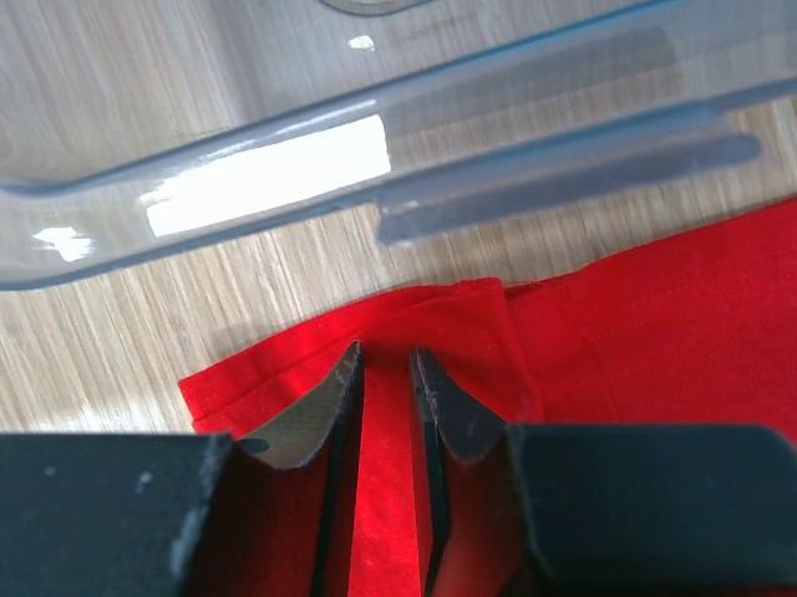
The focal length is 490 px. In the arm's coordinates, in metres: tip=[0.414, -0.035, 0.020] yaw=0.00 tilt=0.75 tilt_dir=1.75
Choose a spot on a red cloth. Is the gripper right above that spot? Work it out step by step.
Red cloth: pixel (648, 312)
Spot straight below the gripper: (391, 356)
Offset right in the picture ≈ 0.074 m
Offset up in the picture ≈ 0.017 m
Picture right, in the arm's axes = (cos(yaw), sin(yaw)) = (cos(0.00), sin(0.00)) = (1.000, 0.000)
Picture up, in the arm's axes = (-sin(yaw), cos(yaw)) = (0.000, 1.000)
Move = offset right × picture right + offset up × picture up = 0.074 × (1.000, 0.000) + 0.017 × (0.000, 1.000) = (0.074, 0.017) m
Goal = tip + move = (0.414, -0.035) + (0.074, 0.017) = (0.488, -0.018) m
Distance to move = √(0.074² + 0.017²) = 0.076 m
Lined up (within 0.02 m)? 0.076 ≥ 0.02, so no
